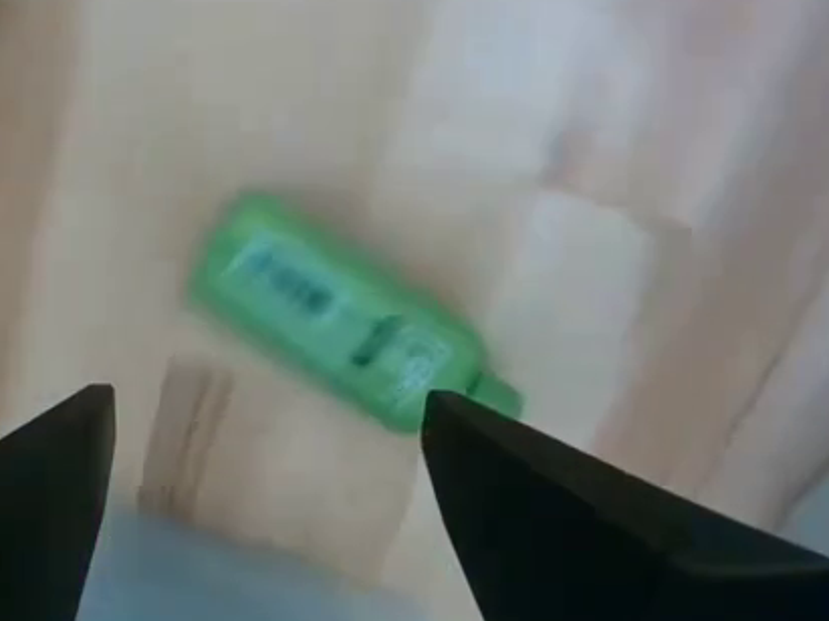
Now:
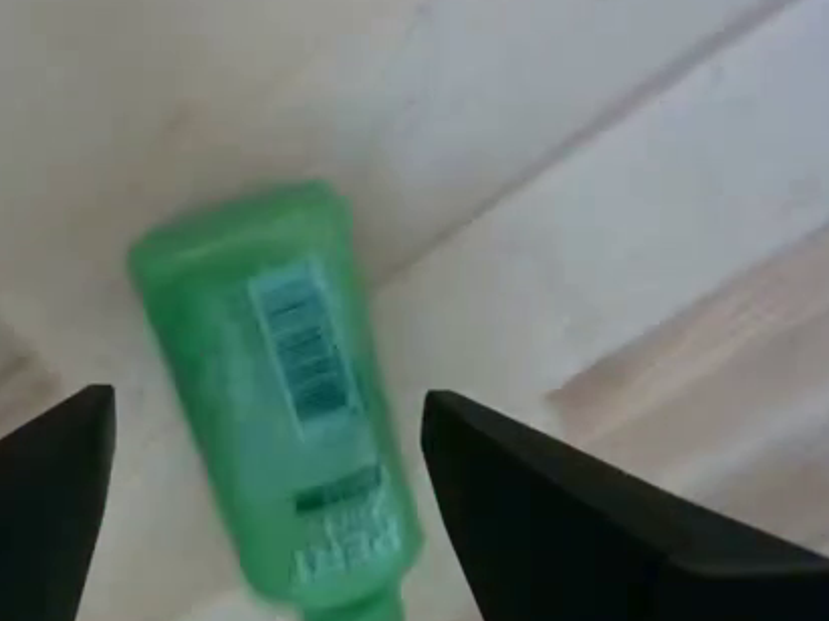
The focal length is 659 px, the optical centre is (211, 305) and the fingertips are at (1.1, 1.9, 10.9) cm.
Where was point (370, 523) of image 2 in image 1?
[417, 348]
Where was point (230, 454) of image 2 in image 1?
[300, 351]
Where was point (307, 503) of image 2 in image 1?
[362, 360]
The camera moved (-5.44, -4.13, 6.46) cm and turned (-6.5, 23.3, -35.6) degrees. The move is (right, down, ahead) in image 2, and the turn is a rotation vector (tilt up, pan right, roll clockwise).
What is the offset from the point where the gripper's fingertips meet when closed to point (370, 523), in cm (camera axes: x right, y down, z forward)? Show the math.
In image 1: (417, 348)
Lens distortion: small
With the camera's turn undone = (417, 348) rotated by (6.5, -23.3, 35.6) degrees = (120, 304)
Disparity in x = 120 - 370 = -250 px
Pixels from centre = 120 - 211 = -91 px
Depth = (focal length * move right - pixels from centre * move ahead) / disparity = (659 * (-5.44) - (-91) * 6.46) / (-250) = (-3584.96 - (-587.86)) / (-250) = -2997.1 / (-250) = 12.0 cm
Right of the camera = (x - centre x) * depth / focal length = (370 - 211) * 12.0 / 659 = 2.9 cm
Down from the camera = (y - centre y) * depth / focal length = (523 - 305) * 12.0 / 659 = 4.0 cm
Offset = (right, down, depth) - fingertips = (2.9, 4.0, 12.0) - (1.1, 1.9, 10.9) = (1.8, 2.1, 1.1) cm
Between the fingers? no
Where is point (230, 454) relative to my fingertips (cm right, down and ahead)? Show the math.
In image 1: (300, 351)
Lens distortion: small
With the camera's turn undone = (300, 351) rotated by (6.5, -23.3, 35.6) degrees = (22, 241)
Disparity in y = 241 - 454 = -213 px
Pixels from centre = 241 - 305 = -64 px
Depth = (focal length * move down - pixels from centre * move ahead) / disparity = (659 * (-4.13) - (-64) * 6.46) / (-213) = (-2721.67 - (-413.44)) / (-213) = -2308.23 / (-213) = 10.8 cm
Right of the camera = (x - centre x) * depth / focal length = (230 - 211) * 10.8 / 659 = 0.3 cm
Down from the camera = (y - centre y) * depth / focal length = (454 - 305) * 10.8 / 659 = 2.4 cm
Offset = (right, down, depth) - fingertips = (0.3, 2.4, 10.8) - (1.1, 1.9, 10.9) = (-0.8, 0.5, -0.1) cm
Between the fingers? yes
